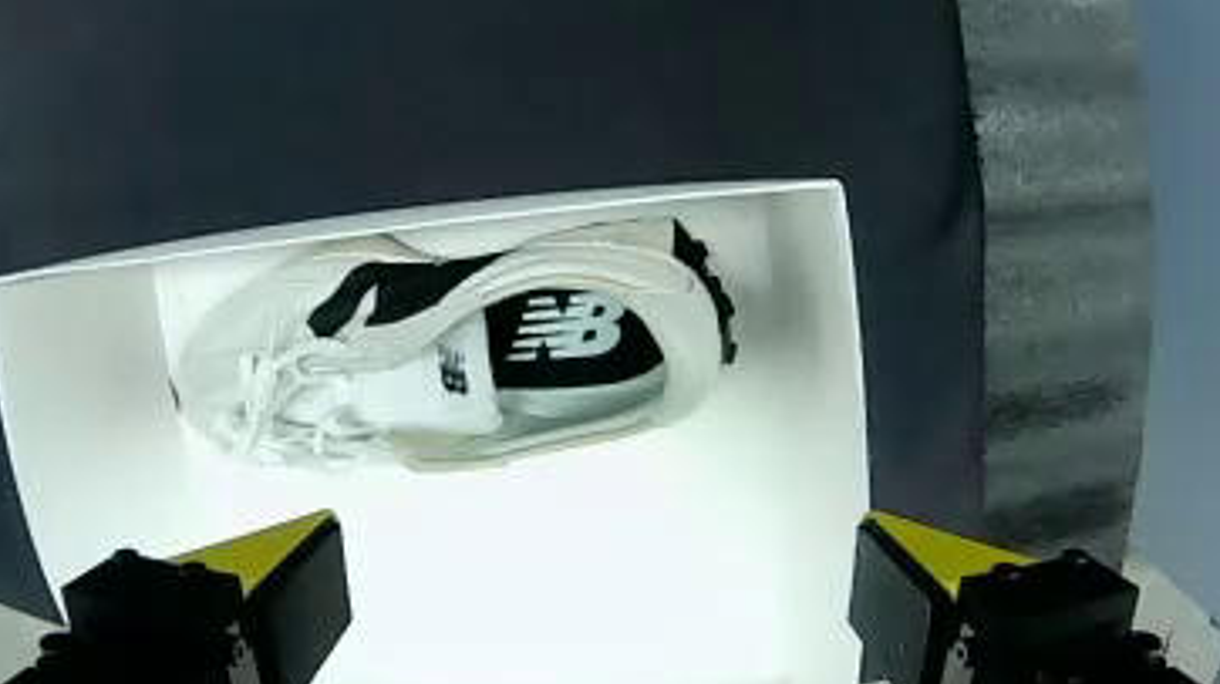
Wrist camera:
Query: If you reflected this image in a mirror held along its side edge, would the reflection show the shoe seen at column 375, row 348 to the right or left of the shoebox seen at column 591, row 662?
Result: right
Query: If this photo were mirrored horizontally, would the shoe seen at column 375, row 348 appear to the right or left of the shoebox seen at column 591, row 662?
Result: right
